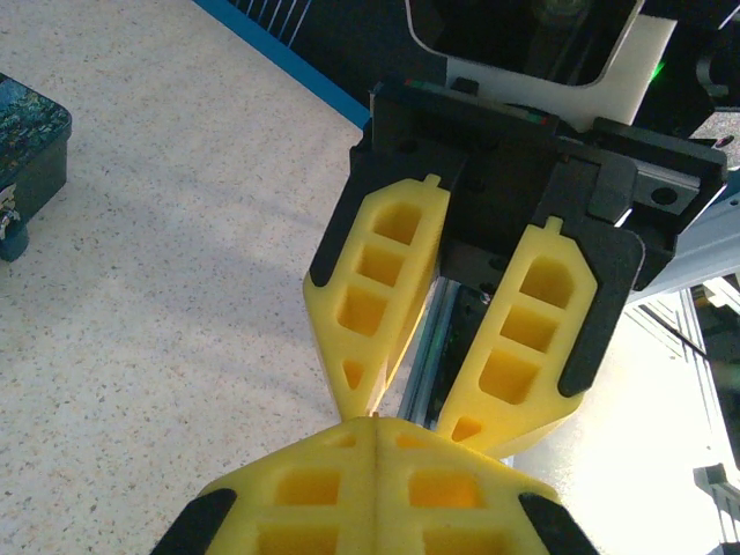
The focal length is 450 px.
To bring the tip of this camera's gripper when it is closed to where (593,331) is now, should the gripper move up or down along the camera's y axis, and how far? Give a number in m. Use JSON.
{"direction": "up", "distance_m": 0.022}

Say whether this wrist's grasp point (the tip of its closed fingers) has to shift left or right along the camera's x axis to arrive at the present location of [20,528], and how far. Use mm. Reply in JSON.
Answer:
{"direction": "left", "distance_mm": 212}

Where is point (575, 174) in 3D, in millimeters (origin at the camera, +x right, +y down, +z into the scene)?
(52, -26, 113)

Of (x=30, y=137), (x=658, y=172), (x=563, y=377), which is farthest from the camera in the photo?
(x=30, y=137)

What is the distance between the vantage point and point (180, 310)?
386mm

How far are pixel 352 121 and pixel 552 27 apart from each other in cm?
59.2

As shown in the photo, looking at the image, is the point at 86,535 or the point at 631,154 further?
the point at 86,535

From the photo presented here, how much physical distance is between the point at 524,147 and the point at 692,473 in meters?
0.774

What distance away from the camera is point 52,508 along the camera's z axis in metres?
0.281

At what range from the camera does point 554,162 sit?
0.117 metres

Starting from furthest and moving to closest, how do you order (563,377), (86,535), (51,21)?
(51,21)
(86,535)
(563,377)

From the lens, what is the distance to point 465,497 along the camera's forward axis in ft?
0.230

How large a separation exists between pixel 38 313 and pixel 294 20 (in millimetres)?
533

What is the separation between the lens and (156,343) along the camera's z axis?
1.188 feet

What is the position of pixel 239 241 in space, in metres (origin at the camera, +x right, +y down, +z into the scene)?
(-0.131, -0.036, 0.452)

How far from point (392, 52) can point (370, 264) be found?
61.3 centimetres

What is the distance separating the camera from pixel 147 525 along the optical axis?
0.987ft

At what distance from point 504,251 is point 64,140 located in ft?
1.161

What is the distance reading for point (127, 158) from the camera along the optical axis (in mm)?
432

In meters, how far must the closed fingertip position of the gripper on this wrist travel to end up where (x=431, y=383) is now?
0.401

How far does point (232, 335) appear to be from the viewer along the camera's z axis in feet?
1.310

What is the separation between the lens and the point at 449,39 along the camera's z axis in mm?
118

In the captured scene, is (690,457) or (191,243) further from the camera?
(690,457)

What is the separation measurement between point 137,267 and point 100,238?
0.039 meters

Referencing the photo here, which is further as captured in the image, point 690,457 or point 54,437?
point 690,457

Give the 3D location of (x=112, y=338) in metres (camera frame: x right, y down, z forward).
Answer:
(-0.200, 0.048, 0.347)

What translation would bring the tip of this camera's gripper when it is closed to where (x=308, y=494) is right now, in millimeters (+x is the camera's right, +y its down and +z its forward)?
(-11, 0, -22)
